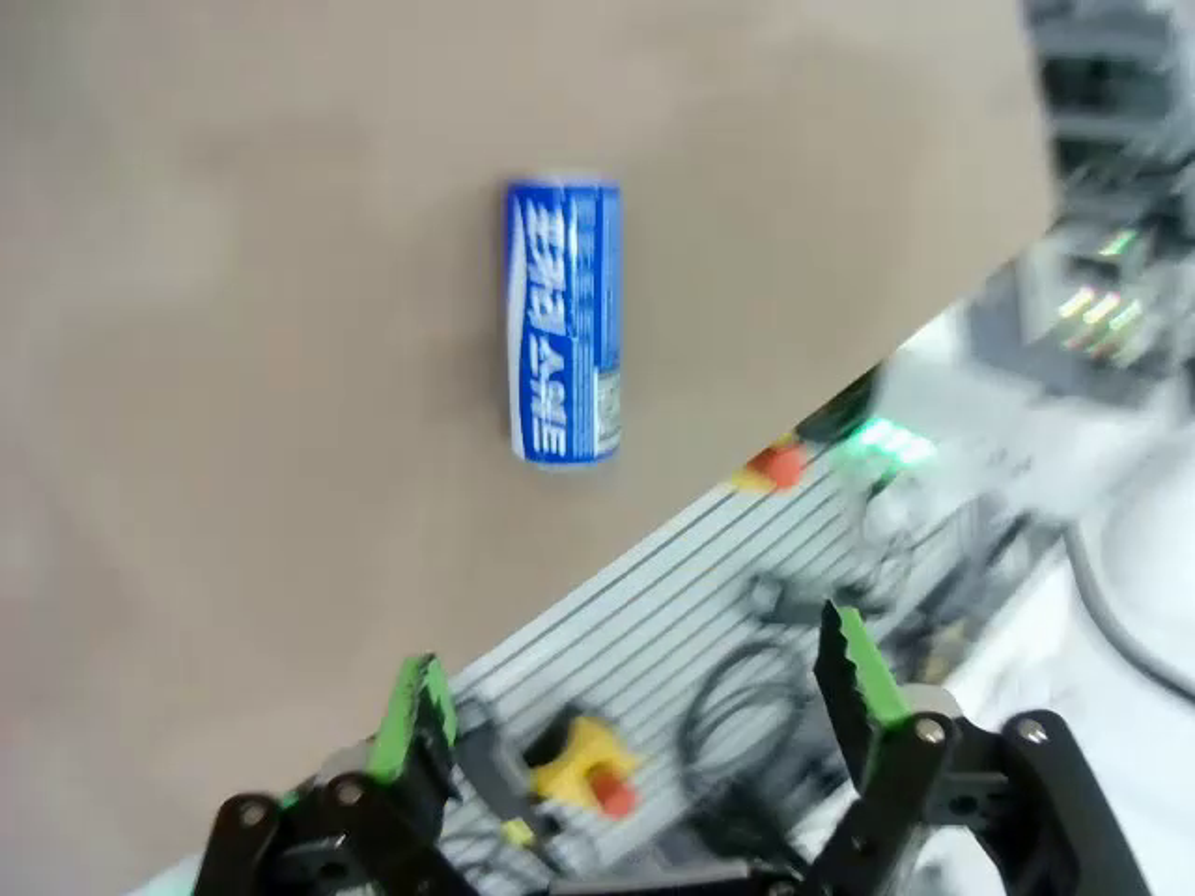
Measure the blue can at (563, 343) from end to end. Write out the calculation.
True size ≈ 12.6 cm
Edges: (563, 178), (563, 465)
Size in the image = 465 - 178 = 287 px
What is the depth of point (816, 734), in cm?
80.7
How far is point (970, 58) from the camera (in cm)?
42.4
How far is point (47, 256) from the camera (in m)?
0.204
